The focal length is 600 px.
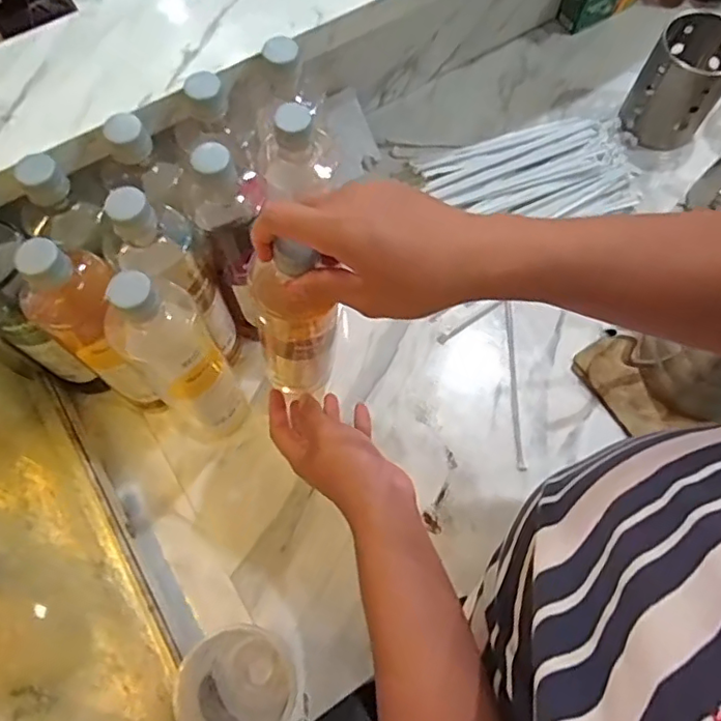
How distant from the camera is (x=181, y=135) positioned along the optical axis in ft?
1.635

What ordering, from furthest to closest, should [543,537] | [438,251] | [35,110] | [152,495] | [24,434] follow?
[152,495], [24,434], [35,110], [543,537], [438,251]

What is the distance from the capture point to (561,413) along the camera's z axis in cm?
65.0

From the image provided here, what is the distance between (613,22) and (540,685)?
891 millimetres

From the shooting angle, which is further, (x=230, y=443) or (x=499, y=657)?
(x=230, y=443)

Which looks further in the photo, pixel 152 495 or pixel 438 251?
pixel 152 495

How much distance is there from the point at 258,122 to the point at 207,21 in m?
0.088

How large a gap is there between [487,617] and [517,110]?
639mm

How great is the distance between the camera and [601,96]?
2.647 feet

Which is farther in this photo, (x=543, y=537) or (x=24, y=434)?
(x=24, y=434)

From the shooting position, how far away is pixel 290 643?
561mm

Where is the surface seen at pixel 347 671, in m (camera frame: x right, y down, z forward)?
(-0.012, 0.295, 0.565)

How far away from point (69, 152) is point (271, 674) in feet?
1.591

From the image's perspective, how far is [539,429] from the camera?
0.645 meters

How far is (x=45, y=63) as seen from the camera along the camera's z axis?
1.580ft

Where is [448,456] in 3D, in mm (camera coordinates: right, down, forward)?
(93, 102, 634)

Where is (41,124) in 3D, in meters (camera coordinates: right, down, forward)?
(-0.251, -0.186, 0.470)

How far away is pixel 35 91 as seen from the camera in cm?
47.4

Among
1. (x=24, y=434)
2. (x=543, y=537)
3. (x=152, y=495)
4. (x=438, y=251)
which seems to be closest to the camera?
(x=438, y=251)

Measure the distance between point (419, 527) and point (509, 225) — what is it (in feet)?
0.756

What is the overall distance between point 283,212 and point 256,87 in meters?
0.231

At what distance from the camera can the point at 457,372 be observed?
66.9 cm

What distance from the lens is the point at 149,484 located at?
0.621 meters
